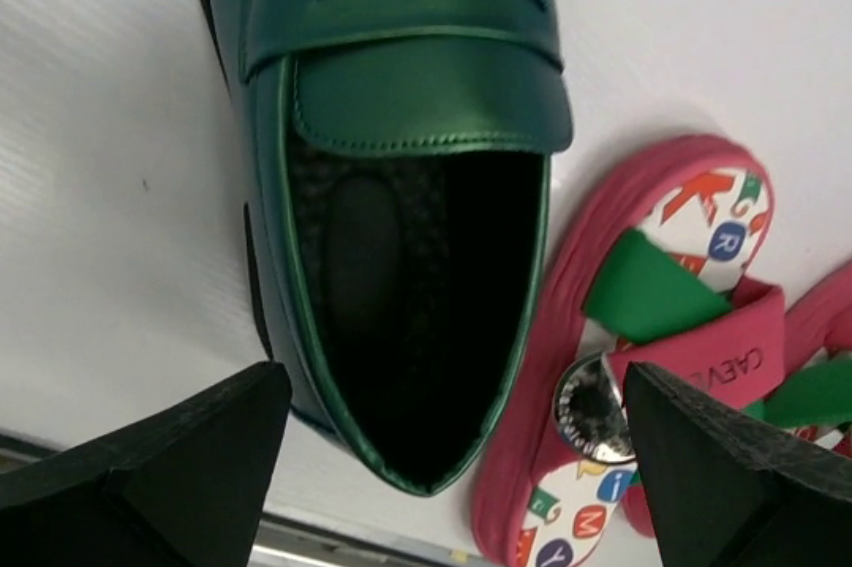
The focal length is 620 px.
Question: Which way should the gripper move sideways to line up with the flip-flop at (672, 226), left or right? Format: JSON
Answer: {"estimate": "right"}

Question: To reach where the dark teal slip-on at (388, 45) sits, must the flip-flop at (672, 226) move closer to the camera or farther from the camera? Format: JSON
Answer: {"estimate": "closer"}

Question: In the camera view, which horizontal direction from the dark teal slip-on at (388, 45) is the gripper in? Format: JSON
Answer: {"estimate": "right"}

